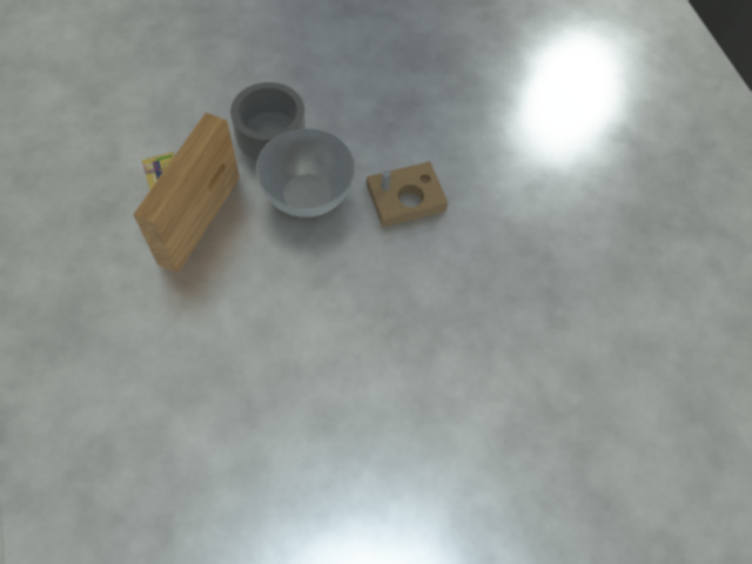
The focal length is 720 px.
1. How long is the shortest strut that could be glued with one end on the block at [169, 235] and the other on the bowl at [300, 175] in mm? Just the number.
33
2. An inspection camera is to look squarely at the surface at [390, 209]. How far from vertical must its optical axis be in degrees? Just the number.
1
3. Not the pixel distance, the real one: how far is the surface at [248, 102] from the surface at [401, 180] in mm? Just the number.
231
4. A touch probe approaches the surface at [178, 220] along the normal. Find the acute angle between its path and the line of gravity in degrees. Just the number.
90
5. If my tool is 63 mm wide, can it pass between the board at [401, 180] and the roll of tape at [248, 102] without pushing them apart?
Yes
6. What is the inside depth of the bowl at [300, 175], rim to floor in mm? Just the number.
56
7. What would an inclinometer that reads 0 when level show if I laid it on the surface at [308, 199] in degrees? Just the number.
0
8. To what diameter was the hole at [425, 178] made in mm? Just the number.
14
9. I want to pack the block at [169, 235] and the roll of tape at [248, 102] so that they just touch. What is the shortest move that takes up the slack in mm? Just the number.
33
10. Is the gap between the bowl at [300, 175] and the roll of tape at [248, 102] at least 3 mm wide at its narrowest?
Yes
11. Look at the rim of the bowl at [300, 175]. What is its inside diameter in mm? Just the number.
117
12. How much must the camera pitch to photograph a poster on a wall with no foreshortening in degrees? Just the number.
63
